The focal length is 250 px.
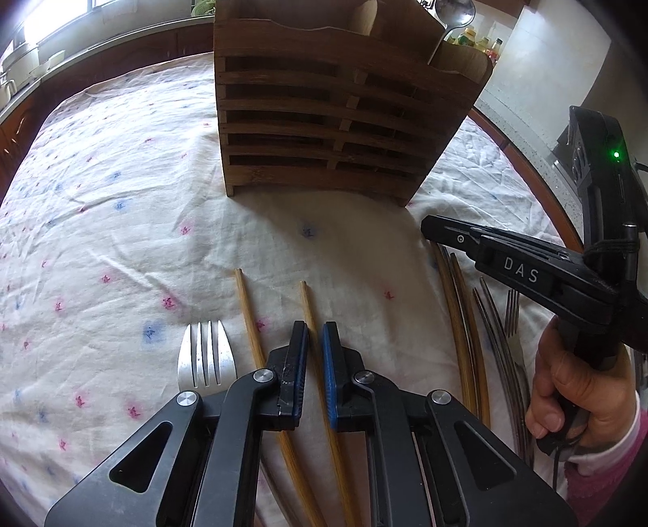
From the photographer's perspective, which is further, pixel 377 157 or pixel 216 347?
pixel 377 157

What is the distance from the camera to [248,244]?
14.5 cm

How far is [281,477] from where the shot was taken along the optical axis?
87 mm

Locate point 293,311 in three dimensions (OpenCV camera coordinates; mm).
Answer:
(-10, 24, 131)

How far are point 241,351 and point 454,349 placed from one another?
0.423 feet

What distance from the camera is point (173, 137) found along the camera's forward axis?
0.598 ft

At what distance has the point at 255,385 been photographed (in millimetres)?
74

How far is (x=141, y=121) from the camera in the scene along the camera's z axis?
7.53 inches

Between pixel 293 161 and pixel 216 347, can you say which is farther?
pixel 293 161

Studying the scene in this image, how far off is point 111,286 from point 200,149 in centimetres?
12.9

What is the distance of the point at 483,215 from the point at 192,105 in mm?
336

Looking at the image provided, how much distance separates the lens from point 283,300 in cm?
13.3

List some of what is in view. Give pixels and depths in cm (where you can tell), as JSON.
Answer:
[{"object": "silver fork", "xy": [226, 365], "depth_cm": 10.4}, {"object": "slatted wooden utensil holder", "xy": [319, 121], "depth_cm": 12.3}, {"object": "metal spoon", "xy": [453, 20]}]

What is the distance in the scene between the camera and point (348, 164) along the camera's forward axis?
6.14 inches

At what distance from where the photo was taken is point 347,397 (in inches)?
2.88

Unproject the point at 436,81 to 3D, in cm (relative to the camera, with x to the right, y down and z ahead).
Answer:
(6.7, -9.9, 9.4)

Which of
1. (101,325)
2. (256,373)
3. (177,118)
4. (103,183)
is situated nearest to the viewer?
(256,373)

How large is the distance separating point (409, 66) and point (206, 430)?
0.174 metres
